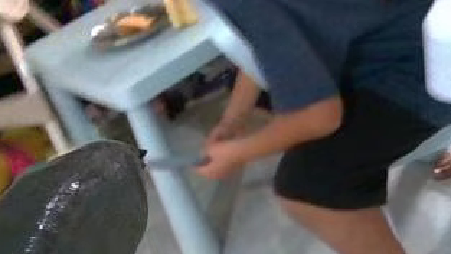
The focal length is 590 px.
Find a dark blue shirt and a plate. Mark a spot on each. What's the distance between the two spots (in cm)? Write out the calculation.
Dark blue shirt: at (322, 33), depth ≈ 80.7 cm
Plate: at (107, 36), depth ≈ 120.0 cm
Difference across the image ≈ 42.4 cm
Depth difference = 120.0 − 80.7 = 39.3 cm
Distance = √(difference across the image² + depth difference²) = √(42.4² + 39.3²) = 57.8 cm
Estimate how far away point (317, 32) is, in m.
0.804
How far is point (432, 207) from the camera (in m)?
1.237
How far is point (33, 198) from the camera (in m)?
0.073
